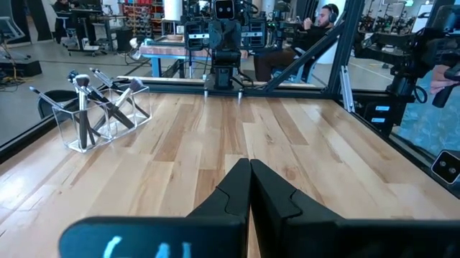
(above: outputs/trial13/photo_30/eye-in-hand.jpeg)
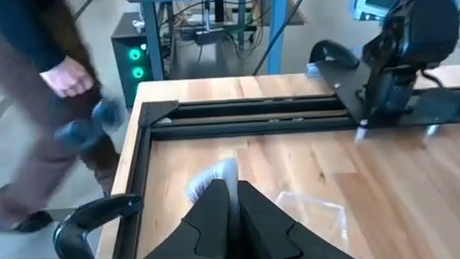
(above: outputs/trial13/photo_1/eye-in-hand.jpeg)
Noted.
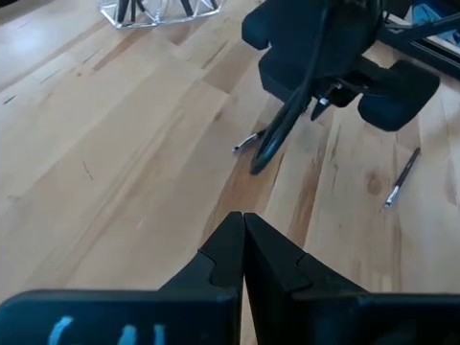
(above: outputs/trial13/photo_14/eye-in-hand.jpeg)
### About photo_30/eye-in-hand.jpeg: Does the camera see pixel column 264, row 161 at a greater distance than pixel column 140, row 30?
no

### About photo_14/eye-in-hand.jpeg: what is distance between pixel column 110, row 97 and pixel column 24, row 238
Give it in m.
0.16 m

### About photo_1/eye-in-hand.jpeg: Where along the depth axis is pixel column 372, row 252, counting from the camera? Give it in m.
0.32 m

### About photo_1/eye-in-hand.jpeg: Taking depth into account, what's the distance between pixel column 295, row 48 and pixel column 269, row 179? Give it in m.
2.22 m

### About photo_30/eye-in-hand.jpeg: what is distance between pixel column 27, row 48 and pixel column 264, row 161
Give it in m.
5.79 m

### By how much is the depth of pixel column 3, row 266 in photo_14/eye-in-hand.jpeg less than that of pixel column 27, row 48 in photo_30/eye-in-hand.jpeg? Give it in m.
4.16 m

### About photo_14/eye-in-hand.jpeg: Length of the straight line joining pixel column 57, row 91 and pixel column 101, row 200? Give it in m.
0.13 m

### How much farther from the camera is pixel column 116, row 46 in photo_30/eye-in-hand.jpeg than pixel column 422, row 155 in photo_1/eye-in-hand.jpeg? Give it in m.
4.10 m

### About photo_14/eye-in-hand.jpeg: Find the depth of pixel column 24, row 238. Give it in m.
0.21 m

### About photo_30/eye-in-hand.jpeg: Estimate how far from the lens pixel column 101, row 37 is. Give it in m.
4.48 m

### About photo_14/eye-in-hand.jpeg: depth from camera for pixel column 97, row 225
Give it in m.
0.23 m

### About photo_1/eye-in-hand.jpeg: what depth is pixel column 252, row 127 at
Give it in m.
0.46 m

